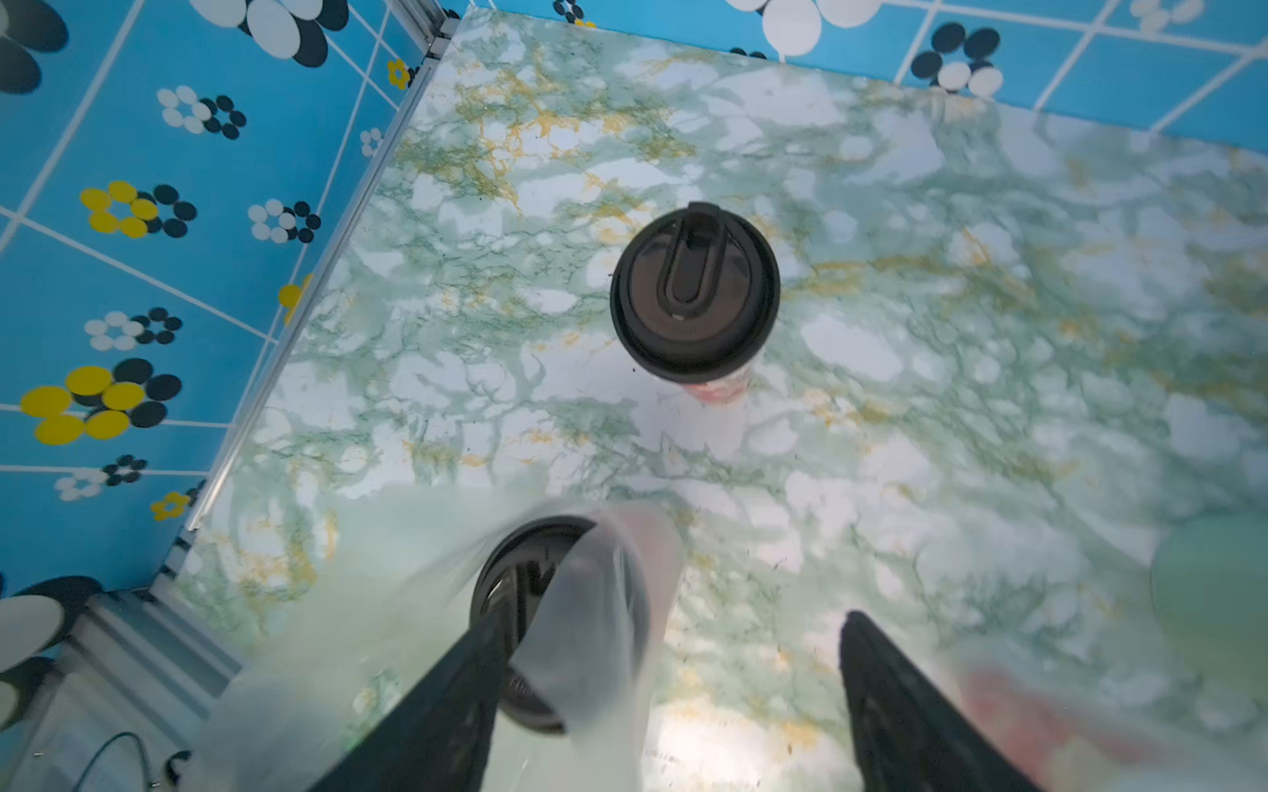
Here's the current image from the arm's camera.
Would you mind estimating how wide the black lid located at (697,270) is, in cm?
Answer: 8.5
